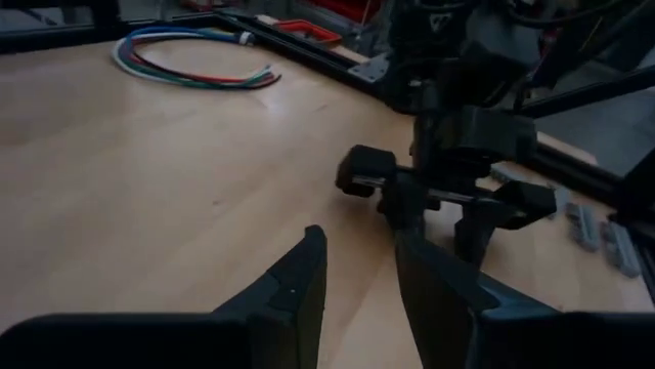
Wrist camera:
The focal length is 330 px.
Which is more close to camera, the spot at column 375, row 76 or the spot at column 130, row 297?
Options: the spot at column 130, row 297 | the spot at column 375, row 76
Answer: the spot at column 130, row 297
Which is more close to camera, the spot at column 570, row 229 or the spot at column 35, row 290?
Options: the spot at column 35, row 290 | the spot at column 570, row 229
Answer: the spot at column 35, row 290
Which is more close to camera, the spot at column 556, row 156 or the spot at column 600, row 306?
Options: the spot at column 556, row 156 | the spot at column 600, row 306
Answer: the spot at column 600, row 306
